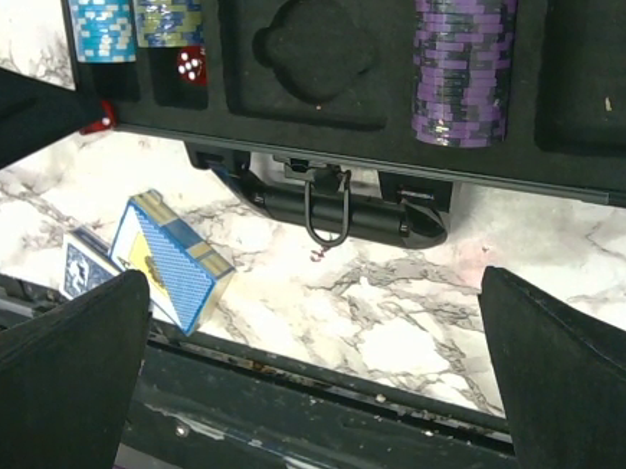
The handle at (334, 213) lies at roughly 31.7 cm from the camera.
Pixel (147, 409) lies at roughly 52.6 cm from the camera.
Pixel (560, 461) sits 9.7 cm from the camera.
